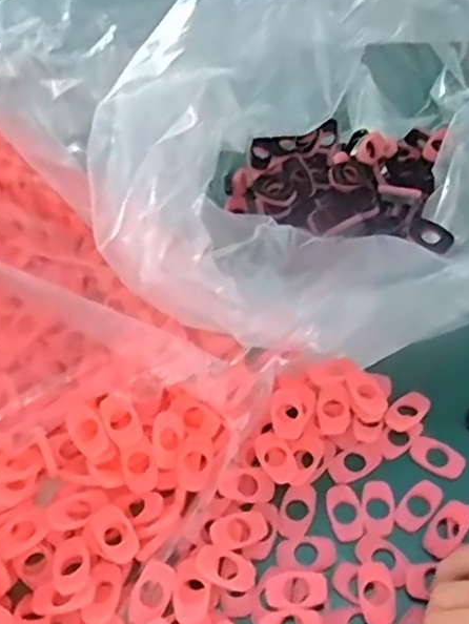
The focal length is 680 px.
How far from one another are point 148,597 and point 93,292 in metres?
0.208

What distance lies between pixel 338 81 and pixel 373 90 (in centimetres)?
13.0

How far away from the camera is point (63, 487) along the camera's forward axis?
15.59 inches

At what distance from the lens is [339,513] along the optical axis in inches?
14.96

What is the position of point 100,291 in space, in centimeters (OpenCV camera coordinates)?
(-9.0, -1.3, 47.2)

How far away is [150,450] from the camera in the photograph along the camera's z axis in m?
0.396

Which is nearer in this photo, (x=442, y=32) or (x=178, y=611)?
(x=178, y=611)

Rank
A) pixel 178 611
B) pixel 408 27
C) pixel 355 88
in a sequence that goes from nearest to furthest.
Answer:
pixel 178 611, pixel 408 27, pixel 355 88

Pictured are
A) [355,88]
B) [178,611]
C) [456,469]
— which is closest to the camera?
[178,611]

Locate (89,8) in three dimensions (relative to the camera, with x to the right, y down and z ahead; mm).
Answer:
(-100, -211, 501)

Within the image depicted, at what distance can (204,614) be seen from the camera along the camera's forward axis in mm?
346

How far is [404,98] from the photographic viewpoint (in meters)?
0.586

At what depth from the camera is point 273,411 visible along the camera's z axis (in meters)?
0.407

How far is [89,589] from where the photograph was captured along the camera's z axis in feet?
1.146

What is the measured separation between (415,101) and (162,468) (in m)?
0.391

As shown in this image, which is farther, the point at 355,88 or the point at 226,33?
the point at 355,88

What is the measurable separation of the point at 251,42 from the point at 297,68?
39 millimetres

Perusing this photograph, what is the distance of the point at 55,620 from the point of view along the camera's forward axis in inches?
13.87

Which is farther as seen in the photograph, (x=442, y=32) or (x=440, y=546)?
(x=442, y=32)

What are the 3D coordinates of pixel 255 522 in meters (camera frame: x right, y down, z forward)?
(0.012, 0.119, 0.376)

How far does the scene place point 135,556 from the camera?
1.210 feet

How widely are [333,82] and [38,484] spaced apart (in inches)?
12.52

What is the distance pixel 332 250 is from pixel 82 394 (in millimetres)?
173
